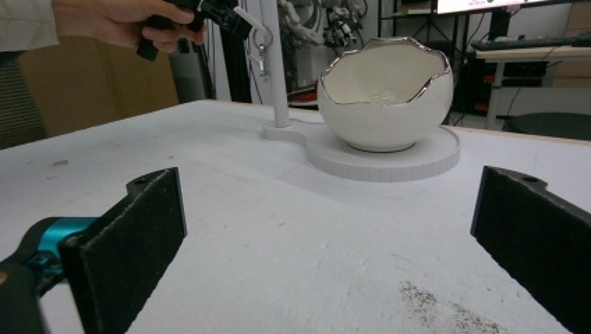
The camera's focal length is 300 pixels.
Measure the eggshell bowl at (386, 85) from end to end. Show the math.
Real size ≈ 12.3 cm
Edges: (318, 94), (452, 94)
Apparent size = 452 − 318 = 134 px
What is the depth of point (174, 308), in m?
0.17
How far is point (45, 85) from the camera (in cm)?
158.9
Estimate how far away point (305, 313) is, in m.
0.16
